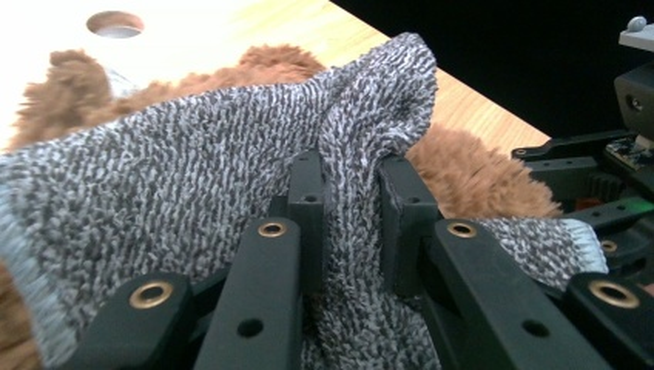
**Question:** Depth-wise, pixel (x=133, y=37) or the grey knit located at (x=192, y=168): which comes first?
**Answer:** The grey knit located at (x=192, y=168).

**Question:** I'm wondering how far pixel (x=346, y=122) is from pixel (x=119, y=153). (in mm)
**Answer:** About 69 mm.

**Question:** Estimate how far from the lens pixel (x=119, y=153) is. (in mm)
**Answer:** About 99 mm.

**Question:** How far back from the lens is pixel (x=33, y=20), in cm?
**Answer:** About 29.2 cm.

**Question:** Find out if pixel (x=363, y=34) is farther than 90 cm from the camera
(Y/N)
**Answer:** N.

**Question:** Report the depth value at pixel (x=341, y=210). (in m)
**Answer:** About 0.094 m.

